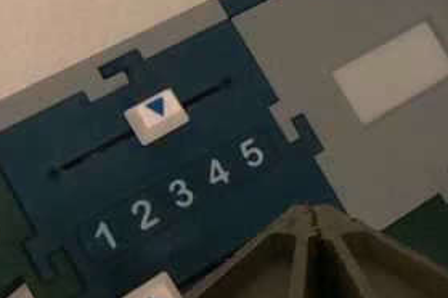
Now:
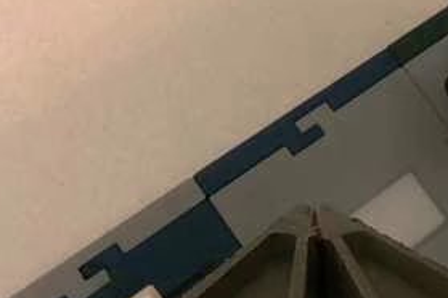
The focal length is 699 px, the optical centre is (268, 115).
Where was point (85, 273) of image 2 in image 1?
[104, 73]
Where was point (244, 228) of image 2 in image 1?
[262, 51]
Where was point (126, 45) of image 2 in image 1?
out of view
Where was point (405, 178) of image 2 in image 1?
[420, 26]
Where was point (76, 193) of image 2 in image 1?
[85, 36]
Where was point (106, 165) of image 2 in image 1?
[118, 14]
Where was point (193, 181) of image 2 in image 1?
[216, 2]
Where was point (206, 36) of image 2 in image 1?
out of view
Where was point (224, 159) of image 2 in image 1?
out of view
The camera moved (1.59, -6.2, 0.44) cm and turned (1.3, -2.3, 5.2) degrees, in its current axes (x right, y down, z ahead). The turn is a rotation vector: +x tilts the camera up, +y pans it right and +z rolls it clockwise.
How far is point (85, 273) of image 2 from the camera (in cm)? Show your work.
Match in image 1: (104, 73)
Lens distortion: small
Corrected for the turn = (104, 73) rotated by (-1.3, 2.3, -5.2) degrees = (131, 103)
Shift in y = 103 − 273 = -170 px
Pixels from centre = 103 − 115 = -12 px
Depth = (focal length × move down − pixels from centre × move ahead) / shift = (699 × (-6.2) − (-12) × 0.44) / (-170) = (-4333.8 − (-5.28)) / (-170) = -4328.52 / (-170) = 25.5 cm
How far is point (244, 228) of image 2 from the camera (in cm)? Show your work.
Match in image 1: (262, 51)
Lens distortion: small
Corrected for the turn = (262, 51) rotated by (-1.3, 2.3, -5.2) degrees = (285, 66)
Shift in y = 66 − 228 = -162 px
Pixels from centre = 66 − 115 = -49 px
Depth = (focal length × move down − pixels from centre × move ahead) / shift = (699 × (-6.2) − (-49) × 0.44) / (-162) = (-4333.8 − (-21.56)) / (-162) = -4312.24 / (-162) = 26.6 cm
